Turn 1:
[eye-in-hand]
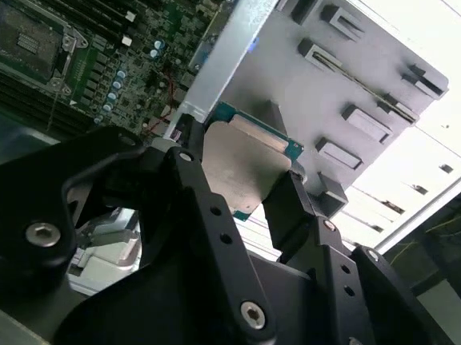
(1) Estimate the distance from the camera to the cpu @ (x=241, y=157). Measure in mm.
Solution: 142
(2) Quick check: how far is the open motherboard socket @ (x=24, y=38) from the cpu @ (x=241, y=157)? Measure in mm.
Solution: 286
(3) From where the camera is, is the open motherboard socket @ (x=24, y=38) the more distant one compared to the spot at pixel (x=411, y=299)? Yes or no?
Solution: yes
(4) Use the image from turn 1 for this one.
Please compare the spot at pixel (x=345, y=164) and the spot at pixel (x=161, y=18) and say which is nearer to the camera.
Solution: spot at pixel (x=161, y=18)
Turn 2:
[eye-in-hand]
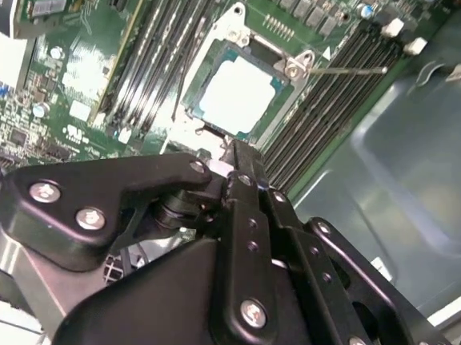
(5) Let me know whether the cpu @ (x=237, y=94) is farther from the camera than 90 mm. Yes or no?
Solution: yes
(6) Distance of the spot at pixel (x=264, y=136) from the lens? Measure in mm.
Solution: 247
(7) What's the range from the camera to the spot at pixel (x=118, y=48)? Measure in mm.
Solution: 212
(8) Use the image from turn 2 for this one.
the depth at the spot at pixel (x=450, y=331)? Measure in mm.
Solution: 130
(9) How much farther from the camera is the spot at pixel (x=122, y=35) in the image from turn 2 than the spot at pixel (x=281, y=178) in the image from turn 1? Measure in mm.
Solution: 59
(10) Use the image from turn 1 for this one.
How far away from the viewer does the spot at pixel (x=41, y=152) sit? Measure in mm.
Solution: 79
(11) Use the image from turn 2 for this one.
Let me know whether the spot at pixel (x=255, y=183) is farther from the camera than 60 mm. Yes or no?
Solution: yes
